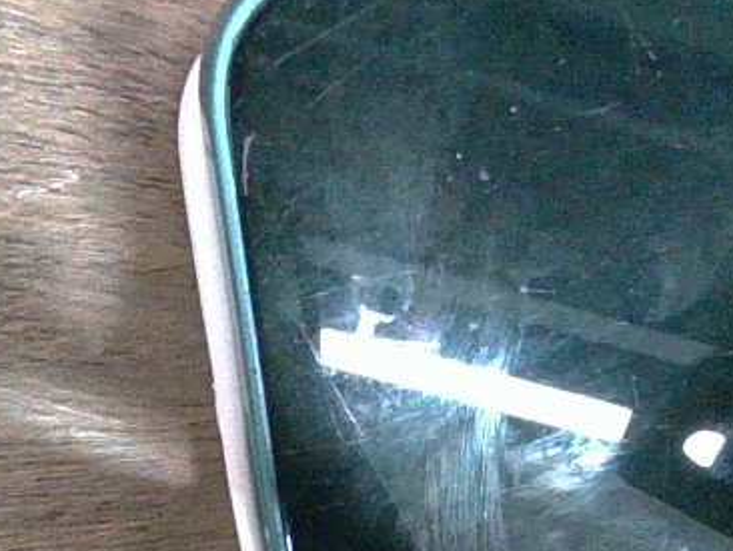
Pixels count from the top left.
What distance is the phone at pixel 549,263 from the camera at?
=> 3.4 in
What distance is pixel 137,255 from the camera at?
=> 3.3 in
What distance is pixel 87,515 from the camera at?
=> 3.3 in
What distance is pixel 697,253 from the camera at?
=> 3.8 in
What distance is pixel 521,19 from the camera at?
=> 3.1 in
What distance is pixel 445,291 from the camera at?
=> 3.2 in
